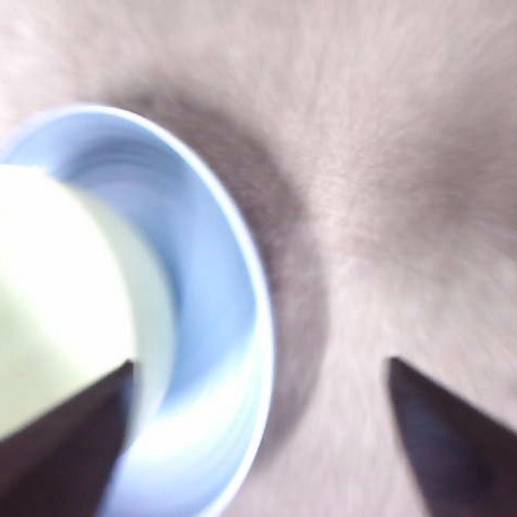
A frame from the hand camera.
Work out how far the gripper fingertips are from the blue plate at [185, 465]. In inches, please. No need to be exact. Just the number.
5

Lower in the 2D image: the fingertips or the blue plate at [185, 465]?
the blue plate at [185, 465]

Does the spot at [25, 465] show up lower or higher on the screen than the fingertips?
lower

